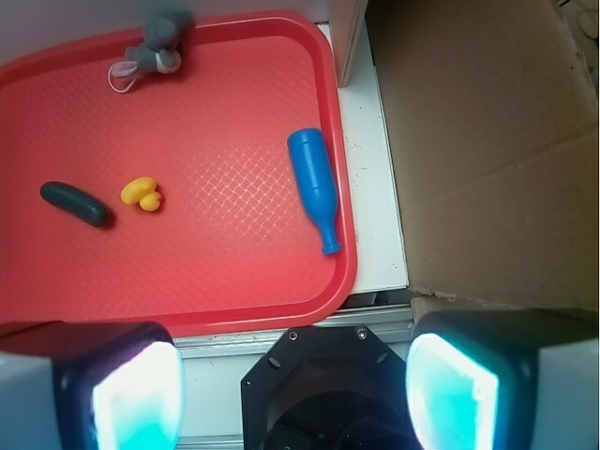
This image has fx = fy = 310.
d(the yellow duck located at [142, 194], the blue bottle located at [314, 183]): 162 millimeters.
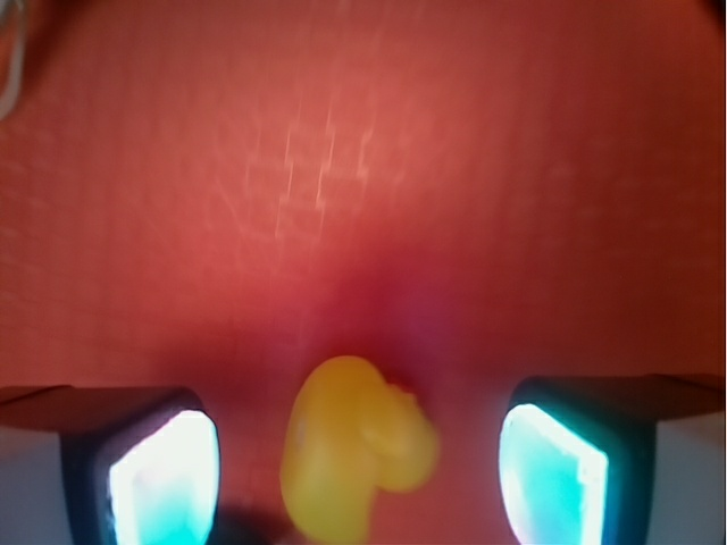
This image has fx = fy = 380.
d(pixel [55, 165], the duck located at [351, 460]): 101 millimeters.
